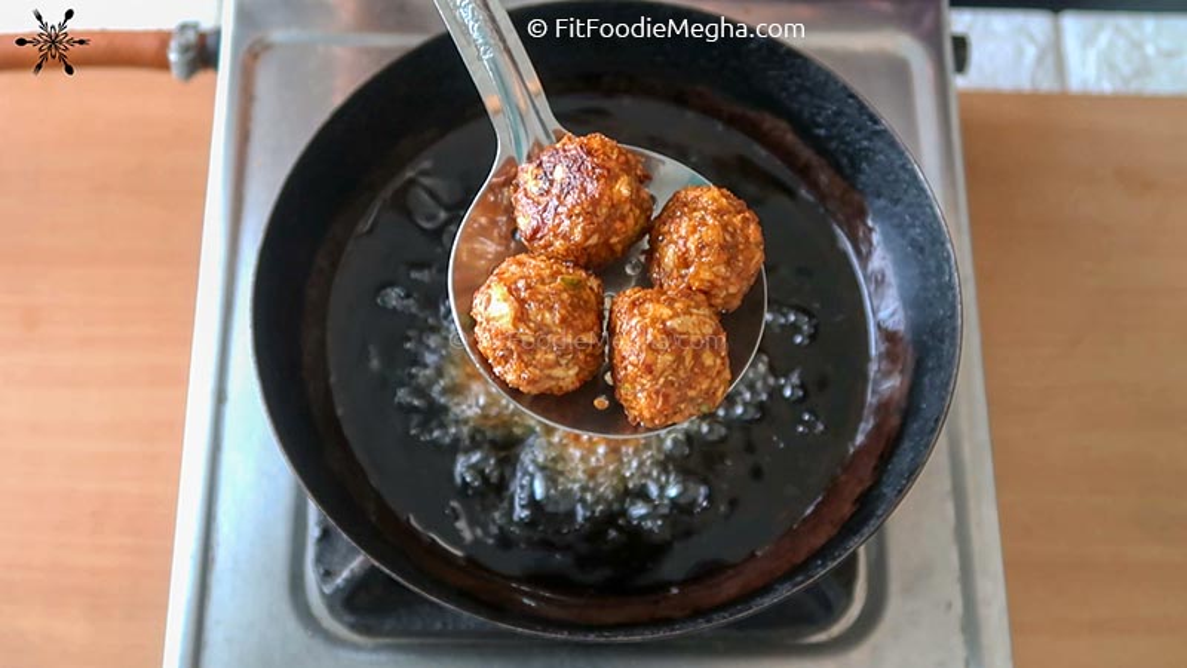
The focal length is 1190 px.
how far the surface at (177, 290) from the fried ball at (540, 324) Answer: 15.8 centimetres
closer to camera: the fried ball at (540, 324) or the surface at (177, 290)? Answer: the fried ball at (540, 324)
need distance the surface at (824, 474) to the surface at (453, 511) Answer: 11.6 centimetres
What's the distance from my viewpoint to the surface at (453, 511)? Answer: 36.4 centimetres
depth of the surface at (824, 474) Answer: 37.1 centimetres
